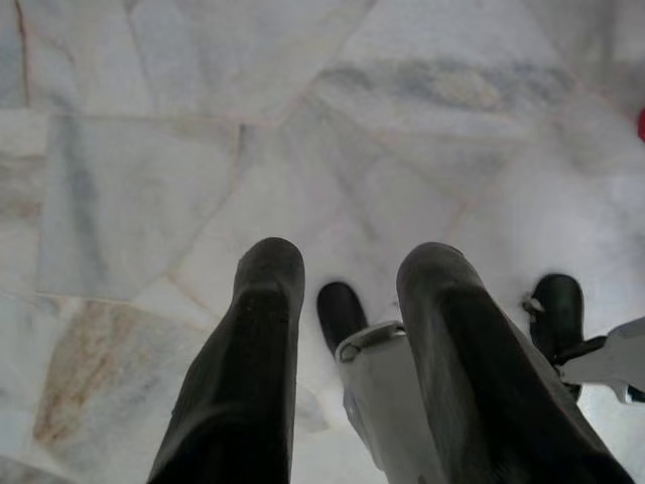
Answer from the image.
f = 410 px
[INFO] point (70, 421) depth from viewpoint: 66.0 cm
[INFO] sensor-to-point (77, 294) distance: 65.8 cm
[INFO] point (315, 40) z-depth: 62.2 cm
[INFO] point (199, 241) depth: 64.2 cm
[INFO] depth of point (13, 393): 66.7 cm
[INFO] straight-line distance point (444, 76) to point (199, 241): 45.5 cm
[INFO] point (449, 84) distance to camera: 60.9 cm
